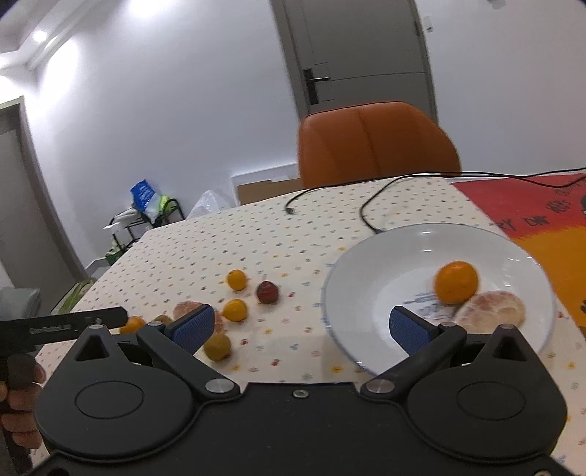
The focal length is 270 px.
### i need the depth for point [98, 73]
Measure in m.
1.4

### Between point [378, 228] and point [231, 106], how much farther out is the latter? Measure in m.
1.2

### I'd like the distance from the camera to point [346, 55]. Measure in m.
1.4

